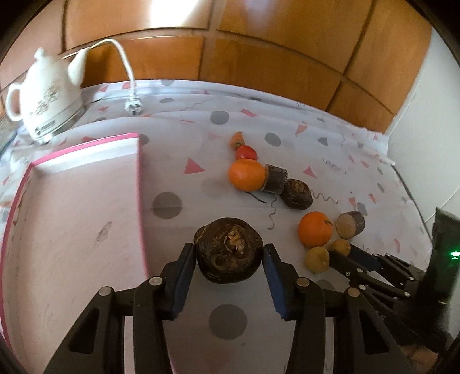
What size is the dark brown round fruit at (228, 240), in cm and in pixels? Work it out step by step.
Real size ≈ 4.3 cm
Edges: (224, 217), (235, 282)
Apparent size = √((235 - 224)² + (282 - 217)²) = 66 px
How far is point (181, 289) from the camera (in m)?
0.076
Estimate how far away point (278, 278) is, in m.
0.079
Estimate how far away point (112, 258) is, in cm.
12.3
